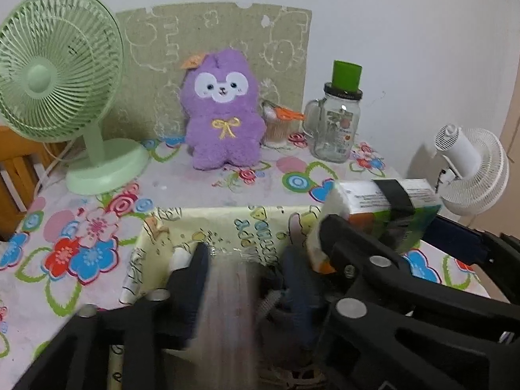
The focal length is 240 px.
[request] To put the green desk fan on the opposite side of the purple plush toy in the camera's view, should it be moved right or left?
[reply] Right.
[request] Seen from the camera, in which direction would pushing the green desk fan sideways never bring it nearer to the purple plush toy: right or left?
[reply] Left.
